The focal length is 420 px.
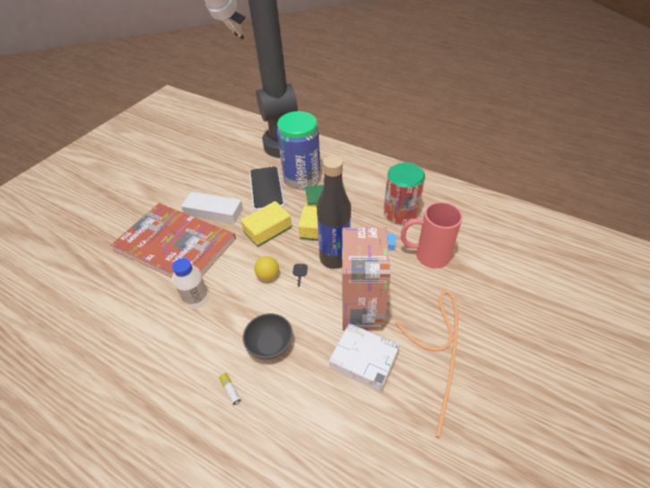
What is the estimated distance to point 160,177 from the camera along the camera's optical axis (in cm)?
99.7

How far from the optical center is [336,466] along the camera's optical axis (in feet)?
1.896

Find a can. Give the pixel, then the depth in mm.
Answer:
(403, 193), 806 mm

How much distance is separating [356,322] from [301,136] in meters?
0.393

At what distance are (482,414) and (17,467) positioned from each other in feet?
2.158

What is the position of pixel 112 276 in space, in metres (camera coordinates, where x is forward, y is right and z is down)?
(0.808, -0.401, 0.061)

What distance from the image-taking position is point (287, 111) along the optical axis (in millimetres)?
957

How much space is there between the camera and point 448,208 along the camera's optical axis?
29.85 inches

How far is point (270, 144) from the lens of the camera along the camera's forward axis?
1016 mm

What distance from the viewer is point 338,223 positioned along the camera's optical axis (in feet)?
2.331

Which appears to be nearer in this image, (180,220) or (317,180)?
(180,220)

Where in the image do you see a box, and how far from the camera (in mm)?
[364,357], 651 mm

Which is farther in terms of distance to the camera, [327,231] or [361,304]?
[327,231]

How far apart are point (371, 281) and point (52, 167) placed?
0.875 m

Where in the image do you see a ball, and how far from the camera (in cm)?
(267, 268), 75.8 cm

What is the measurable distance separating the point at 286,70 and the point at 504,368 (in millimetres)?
2407

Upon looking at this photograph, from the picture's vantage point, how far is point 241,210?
0.911 meters

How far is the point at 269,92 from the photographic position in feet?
3.042

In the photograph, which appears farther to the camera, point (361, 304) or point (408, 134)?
point (408, 134)

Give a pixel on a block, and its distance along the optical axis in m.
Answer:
(212,207), 0.887 m

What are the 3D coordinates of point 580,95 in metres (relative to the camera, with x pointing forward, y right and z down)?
(2.365, 1.458, -0.851)
